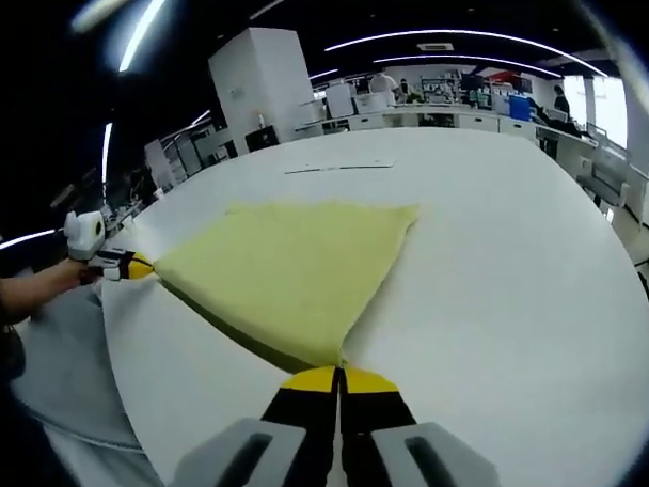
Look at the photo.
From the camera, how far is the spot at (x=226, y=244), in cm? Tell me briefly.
The spot at (x=226, y=244) sits 31.7 cm from the camera.
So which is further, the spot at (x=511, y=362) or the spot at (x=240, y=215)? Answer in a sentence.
Between the spot at (x=511, y=362) and the spot at (x=240, y=215), the more distant from the lens is the spot at (x=240, y=215).
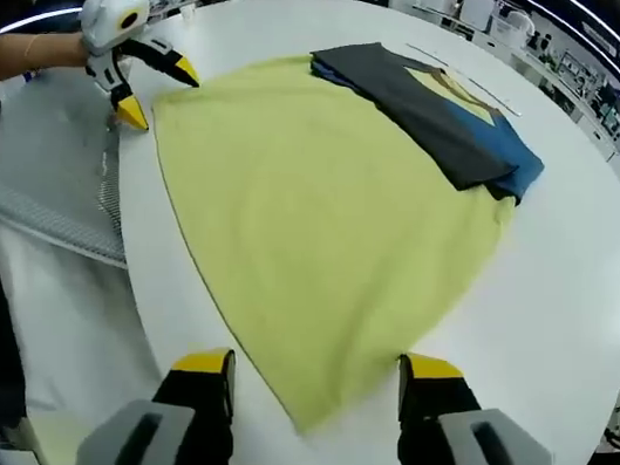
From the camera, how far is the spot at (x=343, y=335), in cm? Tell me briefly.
The spot at (x=343, y=335) sits 12.2 cm from the camera.
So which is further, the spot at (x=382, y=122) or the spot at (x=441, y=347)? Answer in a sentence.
Between the spot at (x=382, y=122) and the spot at (x=441, y=347), the more distant from the lens is the spot at (x=382, y=122).
